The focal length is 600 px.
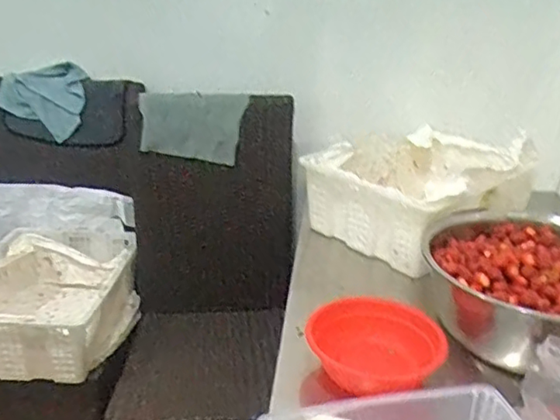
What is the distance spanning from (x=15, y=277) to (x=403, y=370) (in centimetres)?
106.5

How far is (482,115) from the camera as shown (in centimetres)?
170.4

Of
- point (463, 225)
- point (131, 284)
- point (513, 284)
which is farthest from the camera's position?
point (131, 284)

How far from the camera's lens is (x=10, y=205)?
1.61 metres

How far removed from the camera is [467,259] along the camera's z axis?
981 mm

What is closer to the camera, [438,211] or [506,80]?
[438,211]

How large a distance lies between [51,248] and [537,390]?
1259 mm

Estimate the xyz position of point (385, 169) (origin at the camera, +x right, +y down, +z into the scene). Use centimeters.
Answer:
(26.8, -10.3, 151.4)

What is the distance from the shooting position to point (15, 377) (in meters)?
1.28

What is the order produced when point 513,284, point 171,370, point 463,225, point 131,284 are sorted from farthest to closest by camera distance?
point 131,284, point 171,370, point 463,225, point 513,284

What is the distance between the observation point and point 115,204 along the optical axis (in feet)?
5.33

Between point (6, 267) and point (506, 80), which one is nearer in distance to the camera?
point (6, 267)

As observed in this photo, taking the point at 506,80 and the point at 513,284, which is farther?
the point at 506,80

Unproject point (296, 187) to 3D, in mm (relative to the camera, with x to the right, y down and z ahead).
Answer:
(41, -54, 1468)

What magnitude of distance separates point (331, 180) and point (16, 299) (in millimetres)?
847

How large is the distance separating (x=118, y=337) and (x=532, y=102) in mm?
1249

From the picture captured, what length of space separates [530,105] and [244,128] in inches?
30.99

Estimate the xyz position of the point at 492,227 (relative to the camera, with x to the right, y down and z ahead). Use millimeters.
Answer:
(396, 33, 1116)

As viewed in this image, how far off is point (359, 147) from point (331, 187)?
0.21 metres

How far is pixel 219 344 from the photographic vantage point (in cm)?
139.0

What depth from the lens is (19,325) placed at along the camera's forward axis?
3.997 feet

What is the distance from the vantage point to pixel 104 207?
1.63 meters

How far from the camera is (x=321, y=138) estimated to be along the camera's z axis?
66.99 inches
